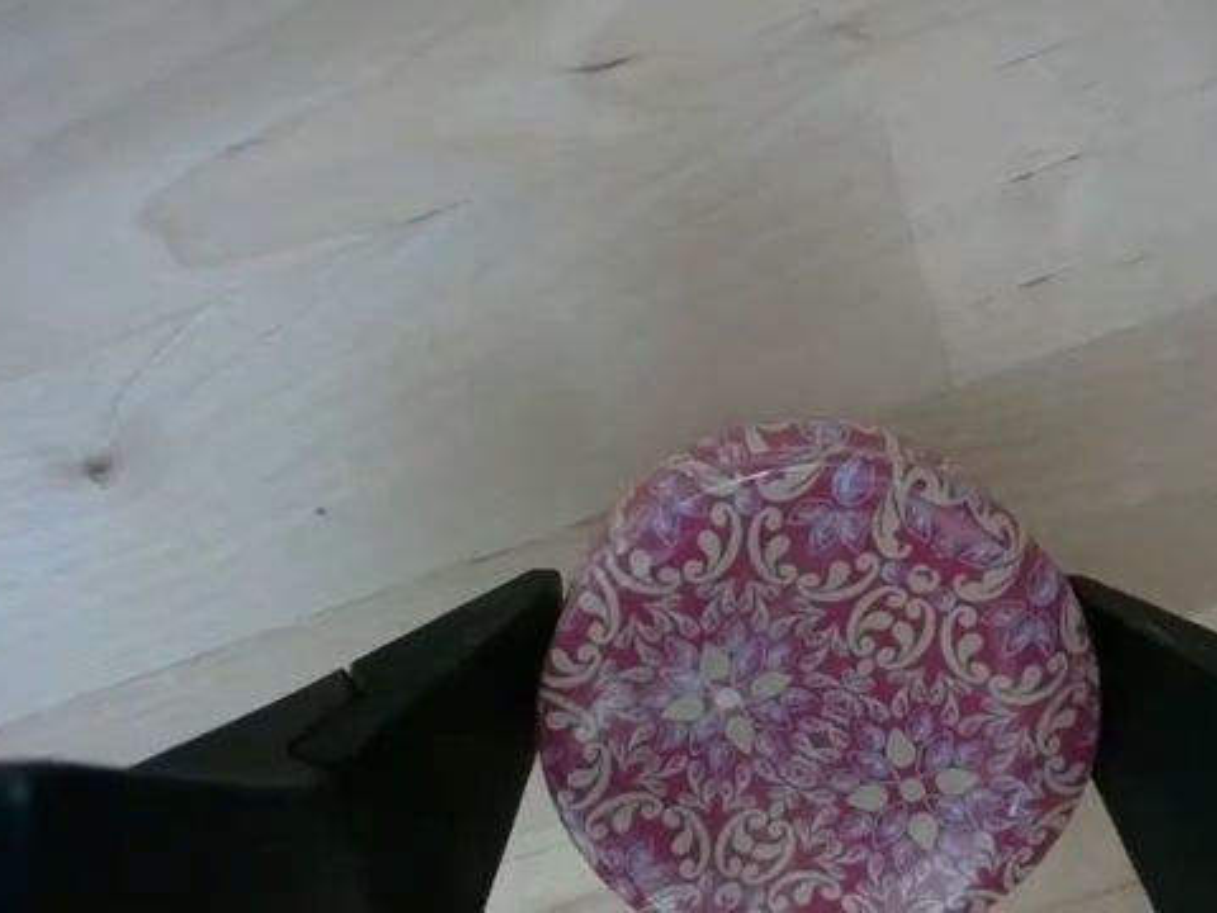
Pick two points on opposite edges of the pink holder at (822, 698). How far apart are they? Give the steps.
Real size ≈ 5.9 cm
Opposite edges: (546, 666), (1094, 666)
Size in pixels = 1094 − 546 = 548 px
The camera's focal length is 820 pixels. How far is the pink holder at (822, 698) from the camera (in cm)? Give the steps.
Depth = focal length × real size / size in pixels = 820 × 5.9 / 548 = 8.8 cm
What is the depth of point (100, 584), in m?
0.121
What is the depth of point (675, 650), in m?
0.087
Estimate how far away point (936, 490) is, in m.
0.084
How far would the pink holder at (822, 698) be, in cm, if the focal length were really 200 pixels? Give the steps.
Depth = focal length × real size / size in pixels = 200 × 5.9 / 548 = 2.2 cm
